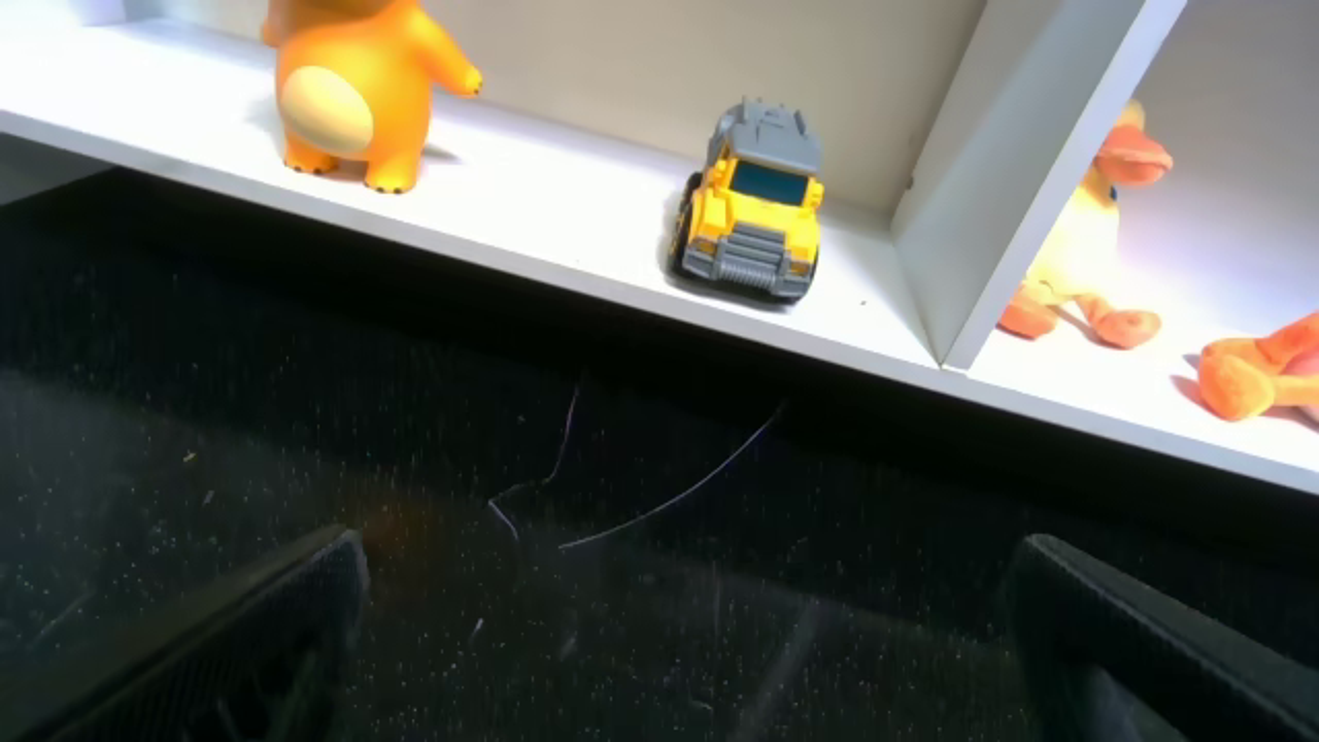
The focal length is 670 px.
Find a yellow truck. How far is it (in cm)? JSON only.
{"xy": [749, 225], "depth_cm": 27.9}
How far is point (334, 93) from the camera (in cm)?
28.5
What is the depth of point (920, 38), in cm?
39.4
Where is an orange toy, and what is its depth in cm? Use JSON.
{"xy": [367, 50], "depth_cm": 28.6}
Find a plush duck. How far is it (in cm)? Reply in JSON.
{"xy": [1068, 277], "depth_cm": 33.9}
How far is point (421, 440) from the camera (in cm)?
32.4
